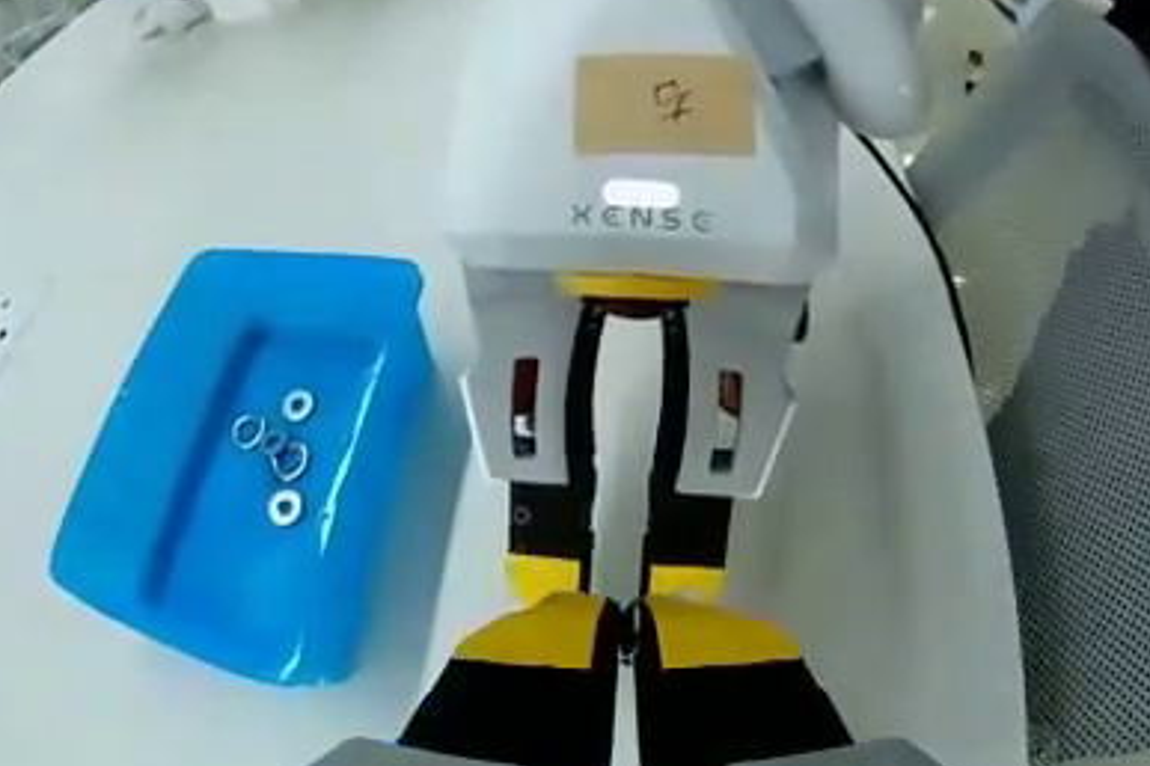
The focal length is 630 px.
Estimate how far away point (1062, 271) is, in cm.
27.8
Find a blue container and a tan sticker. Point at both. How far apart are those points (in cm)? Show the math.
Blue container: pixel (170, 547), depth ~ 20.2 cm
Tan sticker: pixel (640, 102), depth ~ 8.4 cm
Difference across the image ~ 23.3 cm
Depth difference = 20.2 - 8.4 = 11.8 cm
Total distance = sqrt(difference across the image**2 + depth difference**2) = sqrt(23.3**2 + 11.8**2) = 26.1 cm
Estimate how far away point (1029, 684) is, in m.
0.198
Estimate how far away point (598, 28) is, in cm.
8.6
